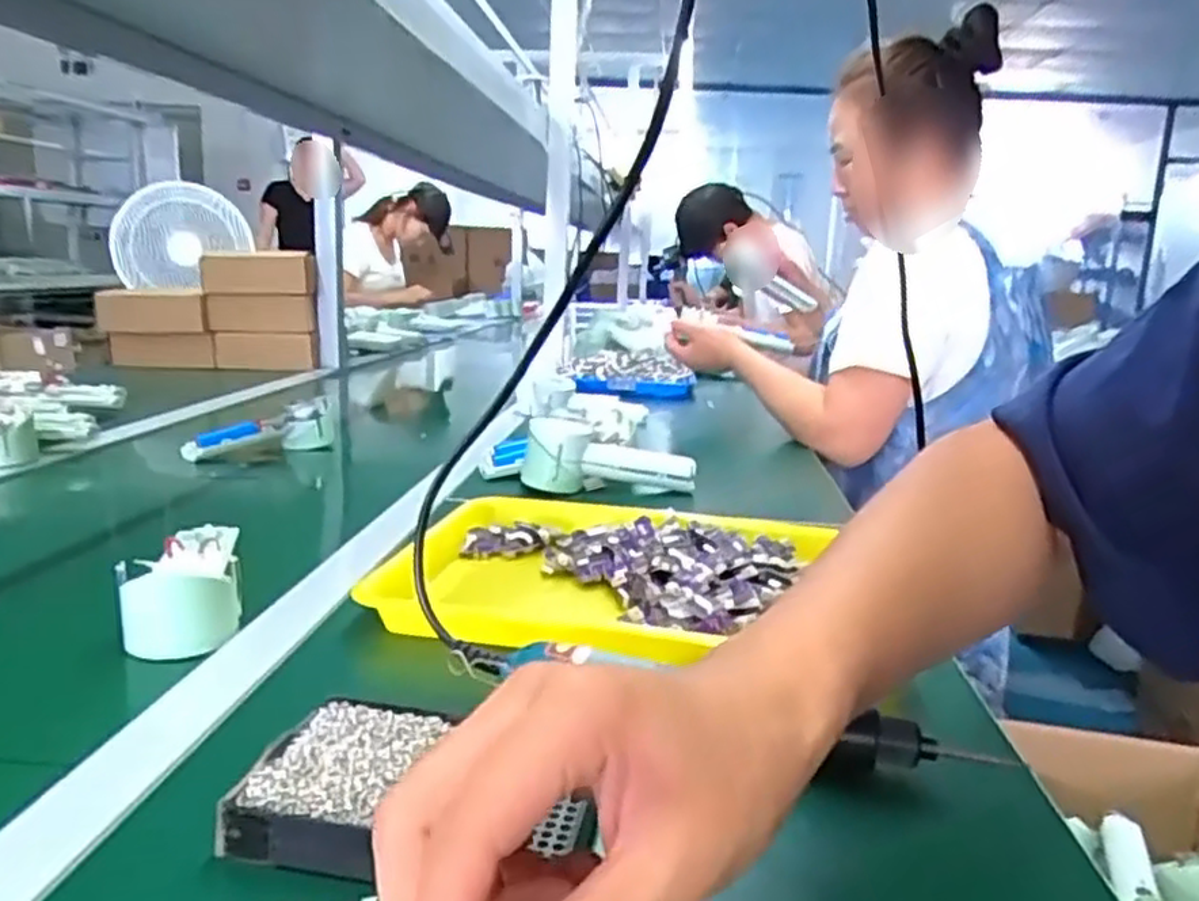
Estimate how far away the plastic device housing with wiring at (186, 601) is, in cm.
54.7
